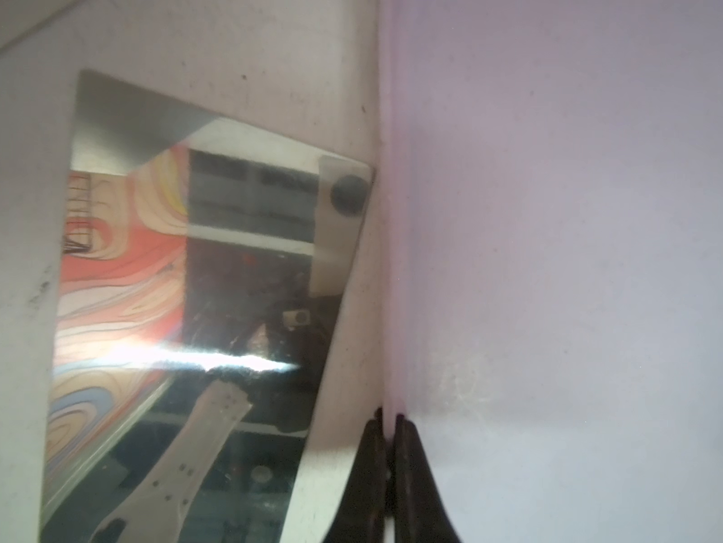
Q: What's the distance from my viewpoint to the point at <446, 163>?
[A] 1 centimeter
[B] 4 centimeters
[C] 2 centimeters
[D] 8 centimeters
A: D
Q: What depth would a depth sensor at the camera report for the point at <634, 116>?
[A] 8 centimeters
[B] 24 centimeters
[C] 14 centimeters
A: A
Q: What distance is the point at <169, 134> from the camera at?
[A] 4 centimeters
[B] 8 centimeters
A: B
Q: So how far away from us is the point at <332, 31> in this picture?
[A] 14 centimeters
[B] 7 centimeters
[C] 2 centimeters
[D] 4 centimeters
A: B
